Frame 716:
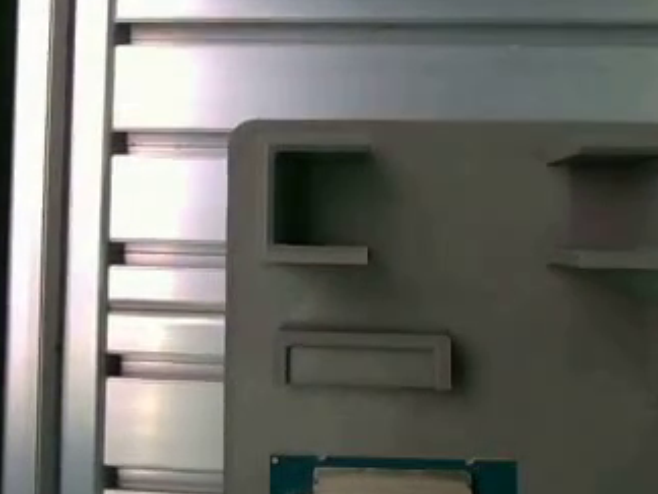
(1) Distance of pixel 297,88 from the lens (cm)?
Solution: roughly 28.1 cm
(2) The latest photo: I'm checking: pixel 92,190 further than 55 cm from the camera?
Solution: no
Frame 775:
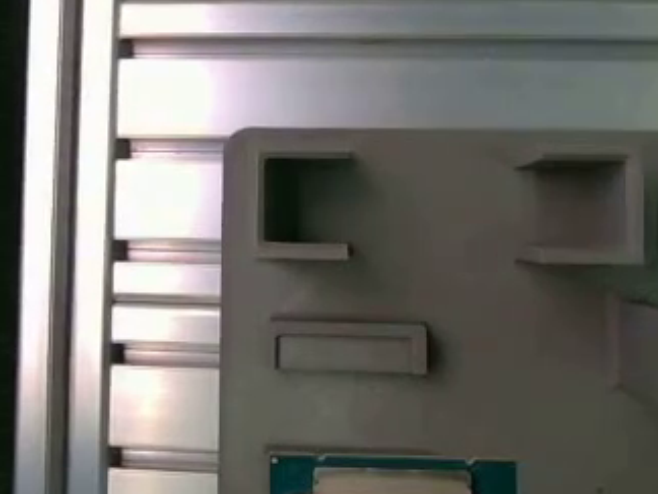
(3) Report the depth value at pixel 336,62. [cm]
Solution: roughly 30.5 cm
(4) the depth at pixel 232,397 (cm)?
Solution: roughly 30.2 cm
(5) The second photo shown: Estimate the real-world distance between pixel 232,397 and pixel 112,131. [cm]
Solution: roughly 11.2 cm
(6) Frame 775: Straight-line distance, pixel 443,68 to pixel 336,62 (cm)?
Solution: roughly 4.1 cm
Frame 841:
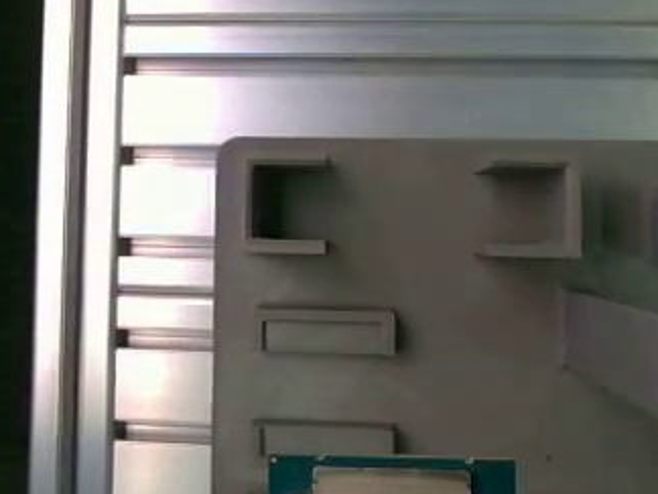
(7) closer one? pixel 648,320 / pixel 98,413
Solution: pixel 648,320
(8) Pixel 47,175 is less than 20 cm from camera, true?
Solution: no
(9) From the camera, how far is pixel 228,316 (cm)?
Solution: roughly 33.9 cm
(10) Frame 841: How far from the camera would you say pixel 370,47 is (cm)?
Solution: roughly 34.2 cm
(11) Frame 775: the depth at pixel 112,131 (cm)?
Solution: roughly 30.6 cm
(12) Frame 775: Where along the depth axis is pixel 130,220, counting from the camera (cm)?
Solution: roughly 30.8 cm
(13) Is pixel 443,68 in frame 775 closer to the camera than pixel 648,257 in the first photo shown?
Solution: no
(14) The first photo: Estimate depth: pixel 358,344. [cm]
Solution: roughly 26.7 cm
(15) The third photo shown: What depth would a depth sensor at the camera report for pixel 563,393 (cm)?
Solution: roughly 33.9 cm
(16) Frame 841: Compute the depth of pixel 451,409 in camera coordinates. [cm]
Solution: roughly 33.9 cm
